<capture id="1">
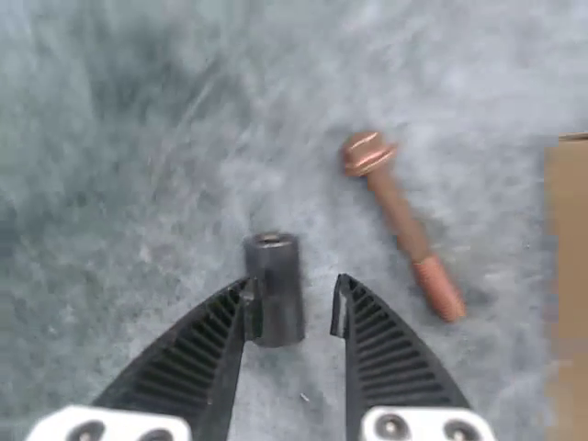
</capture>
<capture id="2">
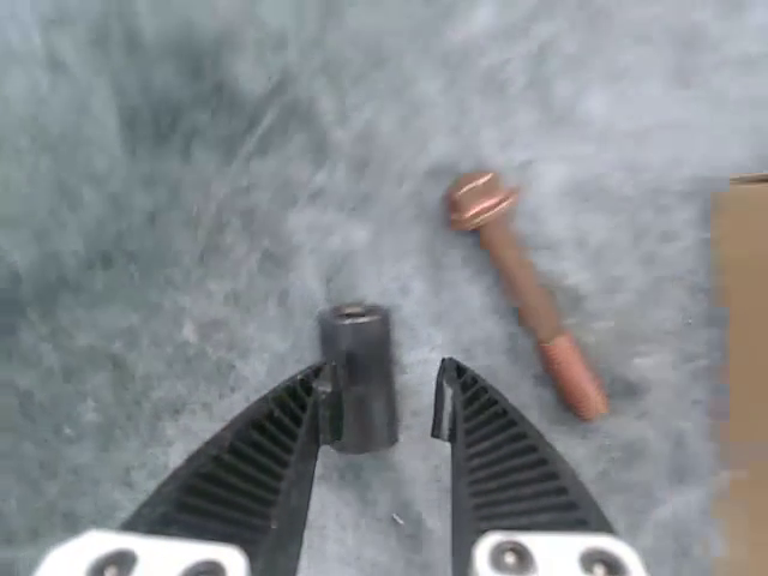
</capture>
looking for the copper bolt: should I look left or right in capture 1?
Right
